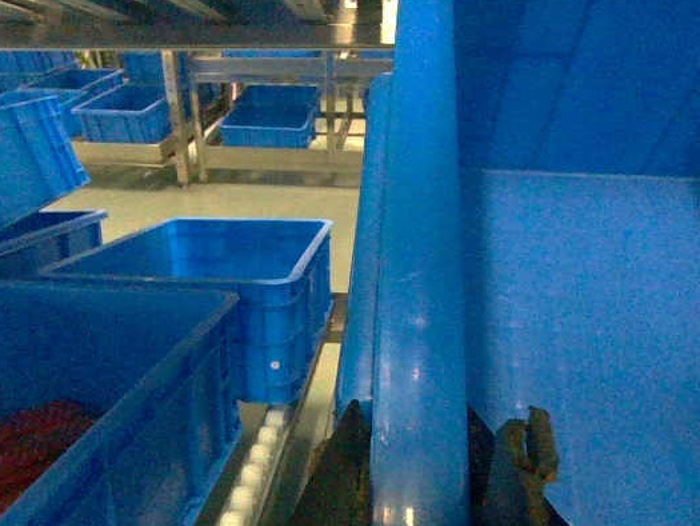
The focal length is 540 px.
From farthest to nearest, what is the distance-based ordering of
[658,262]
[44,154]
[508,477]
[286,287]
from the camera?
[44,154] → [286,287] → [658,262] → [508,477]

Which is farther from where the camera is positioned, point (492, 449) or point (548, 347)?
point (548, 347)

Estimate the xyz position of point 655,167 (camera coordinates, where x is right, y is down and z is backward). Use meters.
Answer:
(0.168, -0.052, -0.297)

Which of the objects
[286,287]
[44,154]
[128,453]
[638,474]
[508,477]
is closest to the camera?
[508,477]

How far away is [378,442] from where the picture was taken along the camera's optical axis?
3.15 inches

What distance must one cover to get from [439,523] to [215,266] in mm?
976

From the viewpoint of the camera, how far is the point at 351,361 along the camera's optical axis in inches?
3.91

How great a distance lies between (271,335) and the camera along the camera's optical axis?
628 millimetres

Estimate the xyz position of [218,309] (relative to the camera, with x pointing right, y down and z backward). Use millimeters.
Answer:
(-125, 44, -515)

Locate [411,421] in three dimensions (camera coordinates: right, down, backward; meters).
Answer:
(0.009, 0.024, -0.081)

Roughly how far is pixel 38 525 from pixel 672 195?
14.66 inches

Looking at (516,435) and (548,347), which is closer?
(516,435)

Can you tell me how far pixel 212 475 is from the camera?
531 millimetres

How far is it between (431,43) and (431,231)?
6.0 centimetres

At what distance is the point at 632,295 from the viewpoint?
0.268 meters

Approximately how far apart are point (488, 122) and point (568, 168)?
0.060 metres

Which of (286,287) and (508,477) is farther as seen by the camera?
(286,287)

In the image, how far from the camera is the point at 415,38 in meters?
0.140

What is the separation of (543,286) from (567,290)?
12 millimetres

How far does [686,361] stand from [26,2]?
3.280ft

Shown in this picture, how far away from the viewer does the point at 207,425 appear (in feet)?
1.671

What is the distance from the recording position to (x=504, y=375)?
0.250 m

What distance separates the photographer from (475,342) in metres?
0.275
